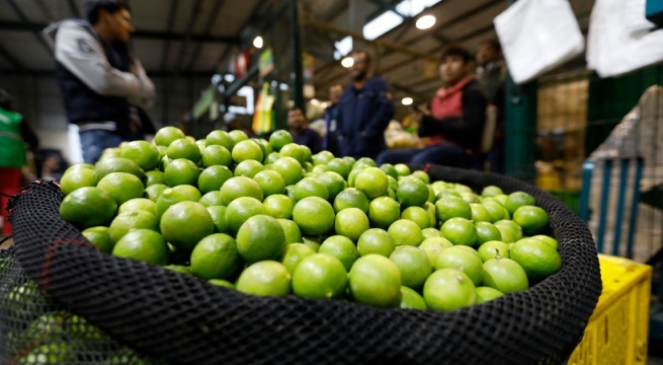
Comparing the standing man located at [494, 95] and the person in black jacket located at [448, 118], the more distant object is the standing man.
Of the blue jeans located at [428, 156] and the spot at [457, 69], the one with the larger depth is the spot at [457, 69].
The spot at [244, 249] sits 114 cm from the camera.
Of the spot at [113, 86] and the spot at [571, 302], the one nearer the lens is the spot at [571, 302].
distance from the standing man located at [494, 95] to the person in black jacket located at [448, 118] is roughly 77 cm
